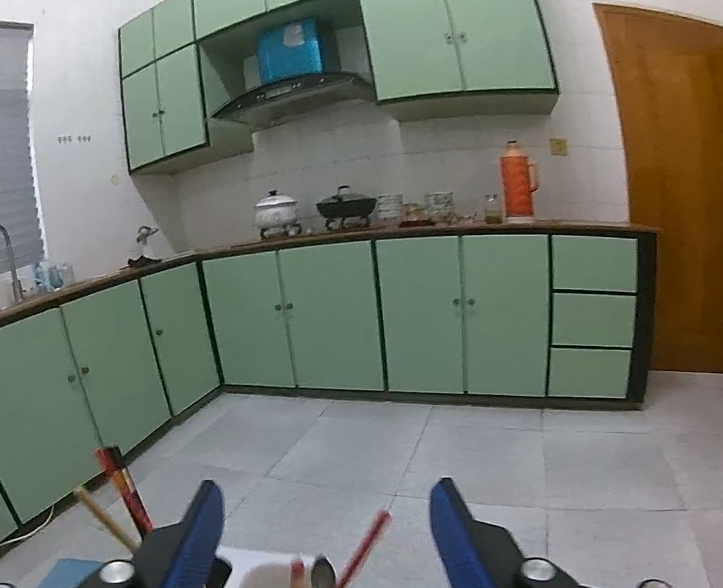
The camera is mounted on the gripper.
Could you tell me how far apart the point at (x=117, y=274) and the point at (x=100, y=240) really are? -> Just about 0.61 m.
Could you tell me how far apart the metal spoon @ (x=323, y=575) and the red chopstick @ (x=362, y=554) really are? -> Just about 0.08 m.
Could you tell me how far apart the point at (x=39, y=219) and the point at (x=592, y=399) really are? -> Just about 2.73 m.
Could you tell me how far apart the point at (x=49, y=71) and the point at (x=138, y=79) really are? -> Just about 0.56 m.
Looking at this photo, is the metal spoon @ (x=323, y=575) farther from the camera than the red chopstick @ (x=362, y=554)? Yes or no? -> yes
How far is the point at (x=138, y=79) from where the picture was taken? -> About 2.11 m from the camera.
